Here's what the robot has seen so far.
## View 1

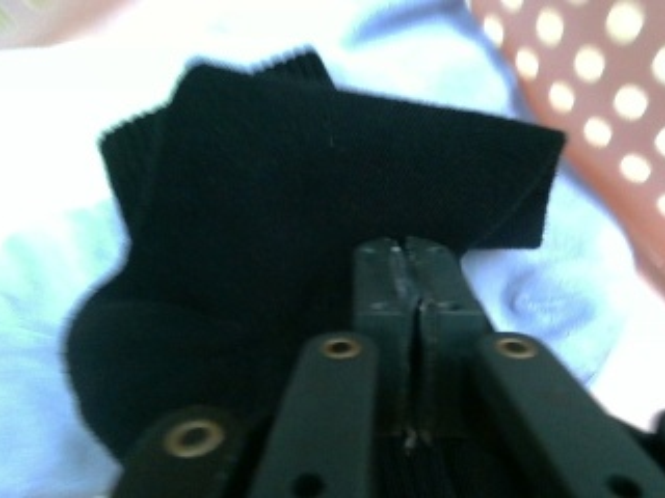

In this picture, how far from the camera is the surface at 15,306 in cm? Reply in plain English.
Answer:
Along the camera's viewing axis, the surface at 15,306 is 13.0 cm out.
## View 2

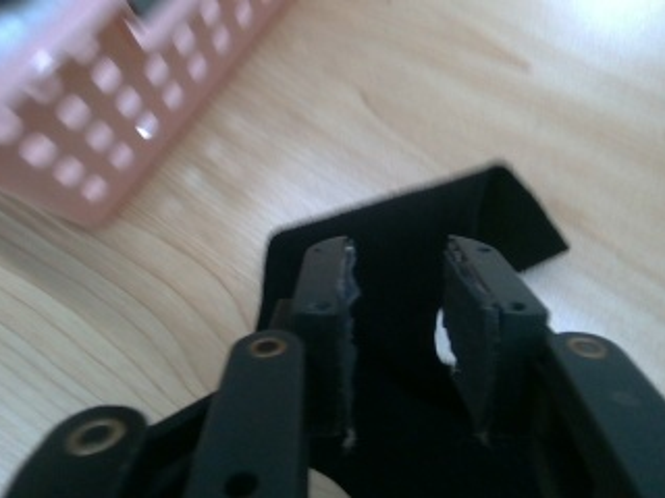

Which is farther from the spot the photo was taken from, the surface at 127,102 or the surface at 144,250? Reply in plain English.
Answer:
Of the surface at 127,102 and the surface at 144,250, the more distant from the viewpoint is the surface at 144,250.
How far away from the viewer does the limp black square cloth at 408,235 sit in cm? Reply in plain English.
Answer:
The camera is separated from the limp black square cloth at 408,235 by 17.8 cm.
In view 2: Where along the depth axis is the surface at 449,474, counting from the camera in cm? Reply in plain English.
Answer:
The camera sees the surface at 449,474 at a depth of 15.7 cm.
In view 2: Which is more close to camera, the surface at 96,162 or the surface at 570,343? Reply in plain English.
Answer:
Looking at the surface at 96,162 and the surface at 570,343, what sits nearer the lens is the surface at 570,343.
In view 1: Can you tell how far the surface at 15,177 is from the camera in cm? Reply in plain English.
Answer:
The range from the camera to the surface at 15,177 is 15.0 cm.
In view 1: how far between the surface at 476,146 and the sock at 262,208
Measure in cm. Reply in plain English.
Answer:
Measured point to point, the surface at 476,146 and the sock at 262,208 are 4.9 cm apart.
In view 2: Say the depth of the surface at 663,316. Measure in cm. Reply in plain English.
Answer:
The camera sees the surface at 663,316 at a depth of 16.5 cm.
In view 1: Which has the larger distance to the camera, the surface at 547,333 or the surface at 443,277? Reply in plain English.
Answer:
Between the surface at 547,333 and the surface at 443,277, the more distant from the lens is the surface at 547,333.
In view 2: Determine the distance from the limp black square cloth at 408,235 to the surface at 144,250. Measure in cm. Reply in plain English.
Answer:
The limp black square cloth at 408,235 and the surface at 144,250 sit about 10.5 cm from each other.
